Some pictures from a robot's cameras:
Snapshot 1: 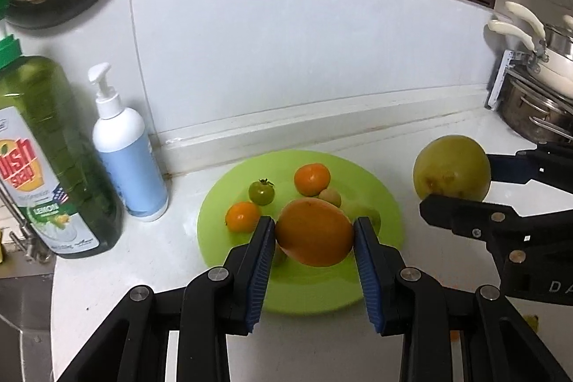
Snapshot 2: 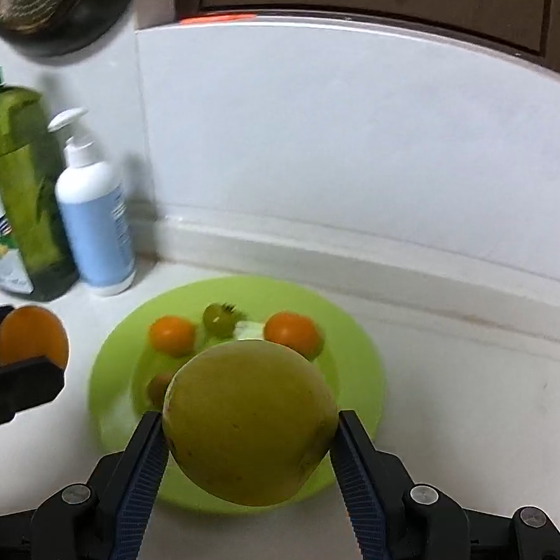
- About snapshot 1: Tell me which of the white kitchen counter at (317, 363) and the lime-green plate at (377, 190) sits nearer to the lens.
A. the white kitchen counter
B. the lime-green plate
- A.
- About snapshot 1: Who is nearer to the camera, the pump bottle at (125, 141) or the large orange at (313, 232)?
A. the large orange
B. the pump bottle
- A.
